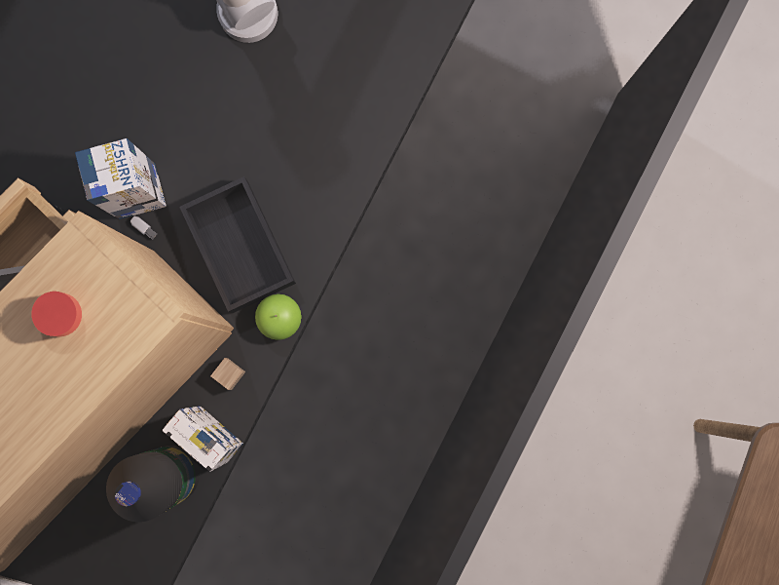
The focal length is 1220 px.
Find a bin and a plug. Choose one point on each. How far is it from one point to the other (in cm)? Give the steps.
Bin: pixel (238, 245), depth ≈ 187.7 cm
Plug: pixel (142, 227), depth ≈ 186.9 cm
Difference in the image plane ≈ 14.7 cm
Depth difference = 187.7 - 186.9 = 0.8 cm
Distance = sqrt(difference in the image plane^2 + depth difference^2) = sqrt(14.7^2 + 0.8^2) = 14.7 cm
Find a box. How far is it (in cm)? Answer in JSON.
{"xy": [120, 178], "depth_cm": 168.1}
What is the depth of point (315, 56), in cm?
190.0
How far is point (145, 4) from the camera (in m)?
1.906
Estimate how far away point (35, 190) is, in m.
1.489
